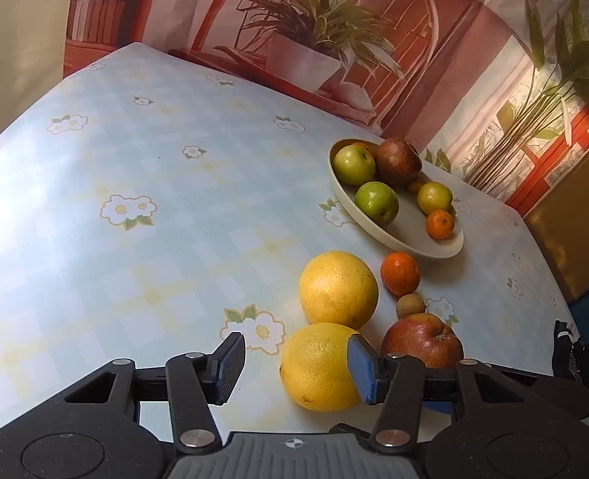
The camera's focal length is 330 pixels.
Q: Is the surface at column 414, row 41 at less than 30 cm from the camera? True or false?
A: False.
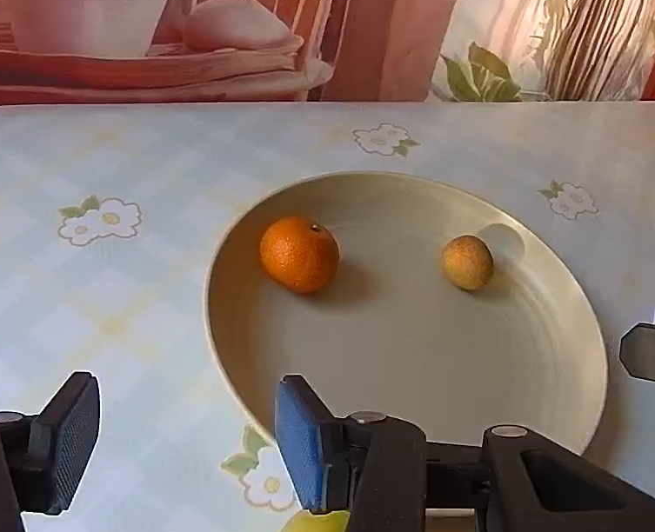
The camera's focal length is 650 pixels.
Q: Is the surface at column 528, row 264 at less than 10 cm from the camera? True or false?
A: False.
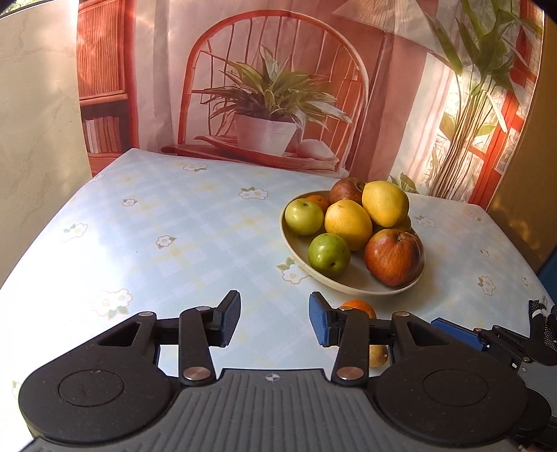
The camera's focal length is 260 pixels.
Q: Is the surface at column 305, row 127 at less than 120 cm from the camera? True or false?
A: True.
